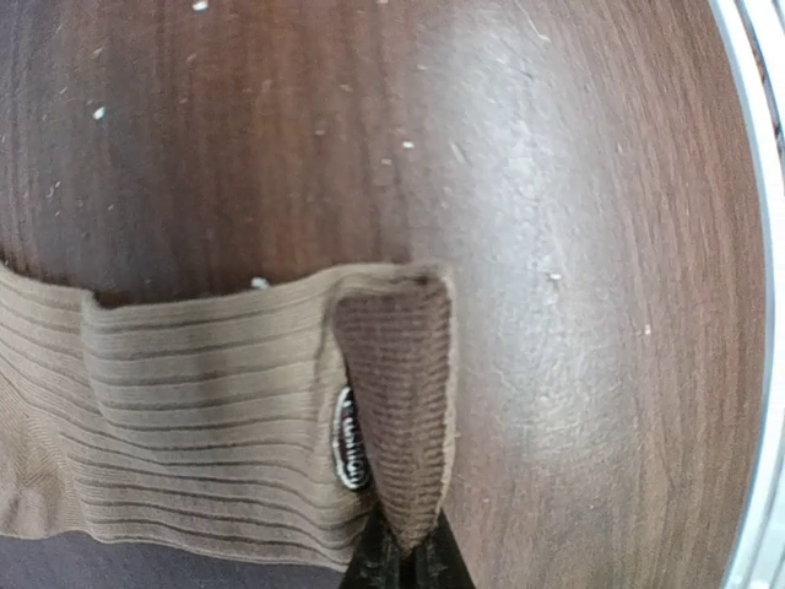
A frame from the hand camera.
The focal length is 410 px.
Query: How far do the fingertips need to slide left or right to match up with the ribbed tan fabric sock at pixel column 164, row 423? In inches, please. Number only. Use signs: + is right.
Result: -2.5
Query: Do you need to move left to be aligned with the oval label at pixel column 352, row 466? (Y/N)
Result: Y
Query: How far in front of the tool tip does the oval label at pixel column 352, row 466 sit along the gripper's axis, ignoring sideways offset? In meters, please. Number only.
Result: 0.008
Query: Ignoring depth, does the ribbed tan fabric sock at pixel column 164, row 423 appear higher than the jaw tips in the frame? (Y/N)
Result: Y
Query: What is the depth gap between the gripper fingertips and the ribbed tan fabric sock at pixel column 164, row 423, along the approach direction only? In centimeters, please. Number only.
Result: 1.0
